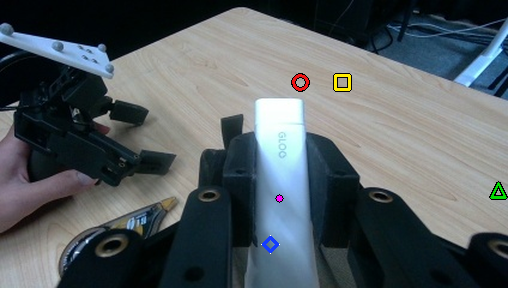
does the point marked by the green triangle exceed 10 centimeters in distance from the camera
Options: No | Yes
Yes
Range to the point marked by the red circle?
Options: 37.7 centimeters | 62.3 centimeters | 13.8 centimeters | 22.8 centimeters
37.7 centimeters
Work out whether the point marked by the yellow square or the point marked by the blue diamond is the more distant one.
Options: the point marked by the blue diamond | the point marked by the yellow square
the point marked by the yellow square
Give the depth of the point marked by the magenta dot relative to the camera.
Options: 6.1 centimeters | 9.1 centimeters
9.1 centimeters
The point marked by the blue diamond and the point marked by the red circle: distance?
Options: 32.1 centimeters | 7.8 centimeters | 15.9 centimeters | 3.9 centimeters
32.1 centimeters
